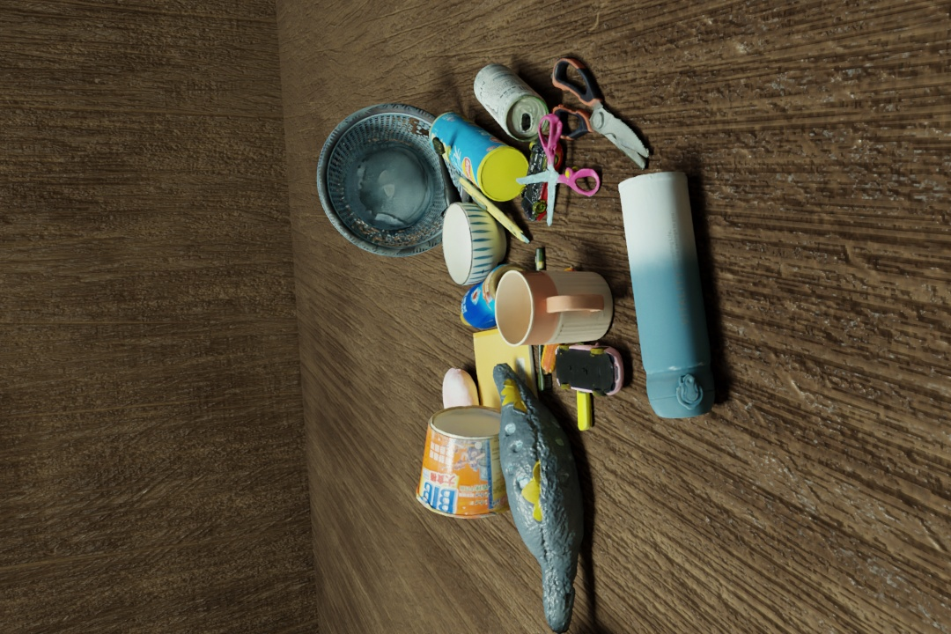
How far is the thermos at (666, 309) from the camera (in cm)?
73.5
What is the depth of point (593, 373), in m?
0.890
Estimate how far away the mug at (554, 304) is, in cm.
87.8
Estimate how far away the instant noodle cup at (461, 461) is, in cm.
112.9
